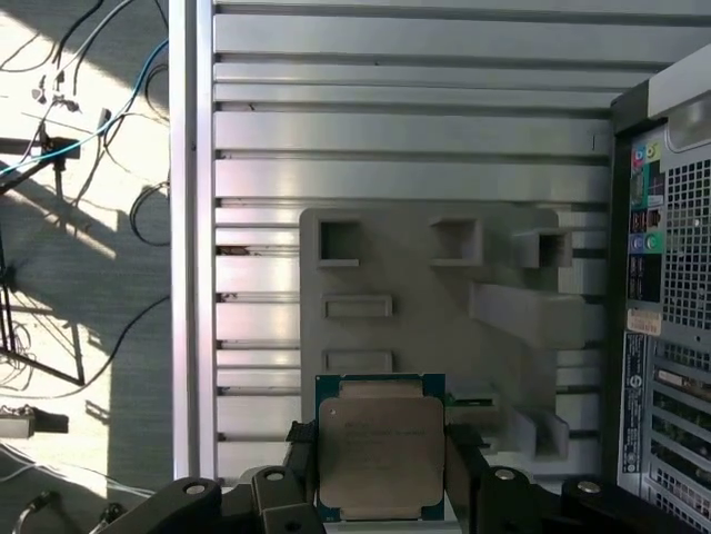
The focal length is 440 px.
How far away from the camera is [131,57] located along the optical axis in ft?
3.80

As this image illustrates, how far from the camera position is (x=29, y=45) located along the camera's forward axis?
3.770ft

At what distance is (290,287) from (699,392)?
30.9 cm

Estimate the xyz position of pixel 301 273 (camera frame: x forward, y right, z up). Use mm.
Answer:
(363, -44, -1)

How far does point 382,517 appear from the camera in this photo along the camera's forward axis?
145 millimetres

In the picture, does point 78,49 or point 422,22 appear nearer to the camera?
point 422,22

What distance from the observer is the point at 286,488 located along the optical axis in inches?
3.94

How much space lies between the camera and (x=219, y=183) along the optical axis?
14.33 inches

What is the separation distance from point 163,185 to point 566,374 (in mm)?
1106

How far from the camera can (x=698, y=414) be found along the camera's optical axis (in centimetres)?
30.5

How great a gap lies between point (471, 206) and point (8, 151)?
1.29 m

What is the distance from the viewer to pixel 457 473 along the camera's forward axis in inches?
5.00

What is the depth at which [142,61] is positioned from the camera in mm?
1161

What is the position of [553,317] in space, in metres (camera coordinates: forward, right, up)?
(0.230, 0.104, -0.024)

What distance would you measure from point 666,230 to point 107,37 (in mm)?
1358

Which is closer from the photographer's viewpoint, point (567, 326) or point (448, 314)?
point (567, 326)

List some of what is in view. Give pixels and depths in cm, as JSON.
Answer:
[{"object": "slatted metal desk", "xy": [389, 146], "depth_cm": 36.8}, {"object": "cpu", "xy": [380, 446], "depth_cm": 14.2}, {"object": "fixture", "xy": [444, 302], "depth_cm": 36.7}, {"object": "case", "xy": [667, 335], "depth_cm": 31.5}]
